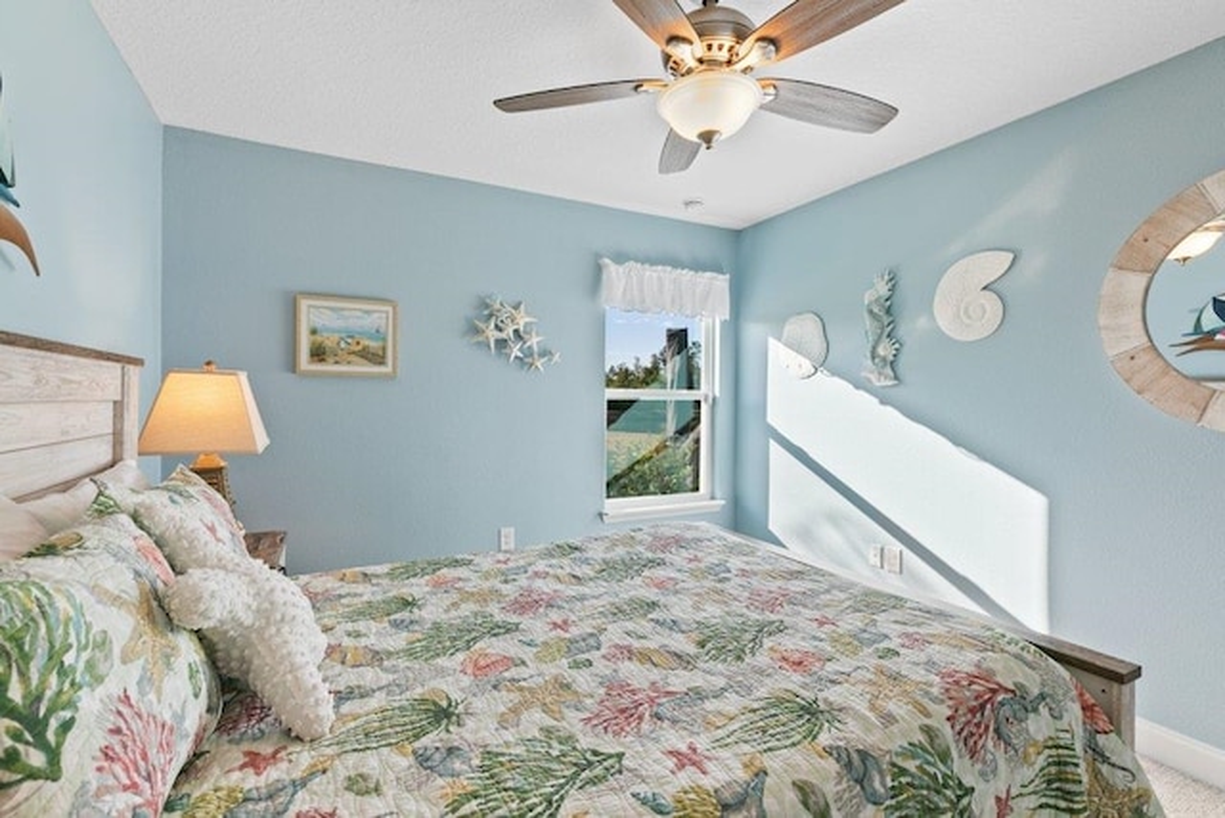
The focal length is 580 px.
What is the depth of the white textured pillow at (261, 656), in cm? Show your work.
Edge pixels: (179, 574), (328, 733)
Actual span: about 36.5 cm
Apparent span = sqrt((328 - 179)^2 + (733 - 574)^2) = 218 px
Depth = focal length * actual span / apparent span = 580 * 36.5 / 218 = 97.1 cm
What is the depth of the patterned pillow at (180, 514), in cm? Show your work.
Edge pixels: (97, 479), (218, 566)
Actual span: about 27.9 cm
Apparent span = sqrt((218 - 97)^2 + (566 - 479)^2) = 149 px
Depth = focal length * actual span / apparent span = 580 * 27.9 / 149 = 108.6 cm
